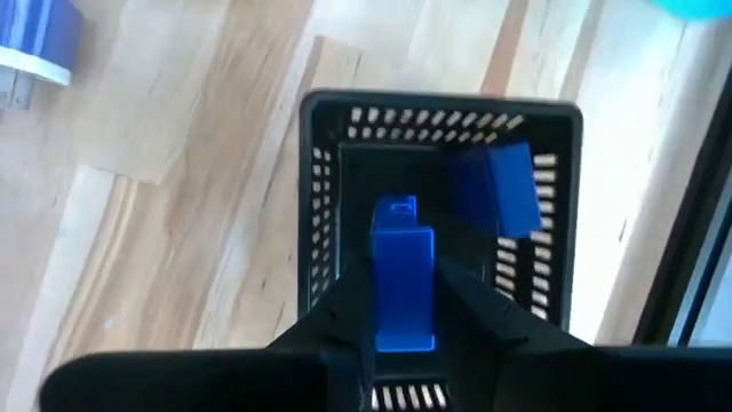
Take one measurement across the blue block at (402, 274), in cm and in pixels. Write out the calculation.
Real size ≈ 1.5 cm
Edge pixels: (375, 274), (434, 274)
Apparent size = 434 - 375 = 59 px
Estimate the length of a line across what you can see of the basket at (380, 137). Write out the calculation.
Real size ≈ 11.1 cm
Edge pixels: (300, 201), (575, 216)
Apparent size = √((575 - 300)² + (216 - 201)²) = 275 px
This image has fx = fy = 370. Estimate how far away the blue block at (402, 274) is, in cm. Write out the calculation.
Distance from the camera = focal length · real size / apparent size = 370 · 1.5 / 59 = 9.4 cm
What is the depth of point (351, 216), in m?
0.191
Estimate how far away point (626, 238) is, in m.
0.216
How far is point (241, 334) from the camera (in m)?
0.191
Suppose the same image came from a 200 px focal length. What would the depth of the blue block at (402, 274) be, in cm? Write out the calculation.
Distance from the camera = focal length · real size / apparent size = 200 · 1.5 / 59 = 5.1 cm
